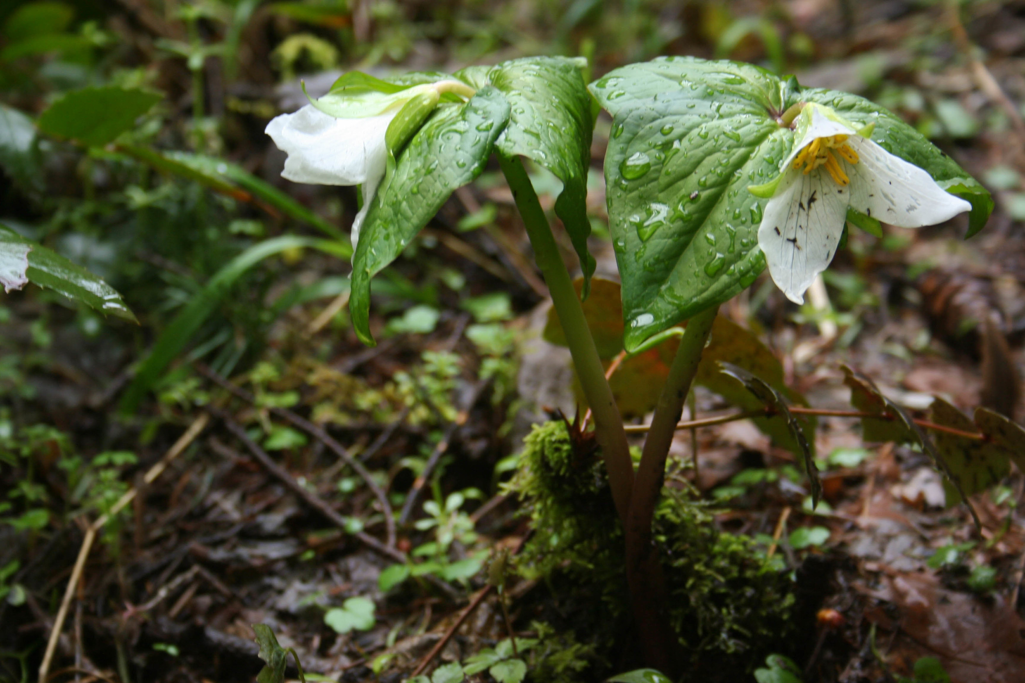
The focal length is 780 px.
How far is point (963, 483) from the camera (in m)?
0.249
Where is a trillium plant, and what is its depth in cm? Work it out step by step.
Position in the image: (666, 211)
Edges: (267, 129), (974, 232)
Apparent size = sqrt((974 - 267)^2 + (232 - 129)^2) = 714 px
Actual size ≈ 16.7 cm
Distance from the camera = focal length * actual size / apparent size = 780 * 16.7 / 714 = 18.2 cm
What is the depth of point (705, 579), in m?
0.254
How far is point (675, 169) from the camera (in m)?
0.180
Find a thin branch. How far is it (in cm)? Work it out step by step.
Position in the image: (811, 411)
Edges: (623, 427), (983, 436)
Apparent size = sqrt((983 - 623)^2 + (436 - 427)^2) = 360 px
Actual size ≈ 11.1 cm
Distance from the camera = focal length * actual size / apparent size = 780 * 11.1 / 360 = 24.1 cm
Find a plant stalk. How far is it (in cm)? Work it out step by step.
Position in the image: (648, 497)
Edges: (645, 663), (694, 316)
Apparent size = sqrt((694 - 645)^2 + (663 - 316)^2) = 350 px
Actual size ≈ 10.2 cm
Distance from the camera = focal length * actual size / apparent size = 780 * 10.2 / 350 = 22.7 cm
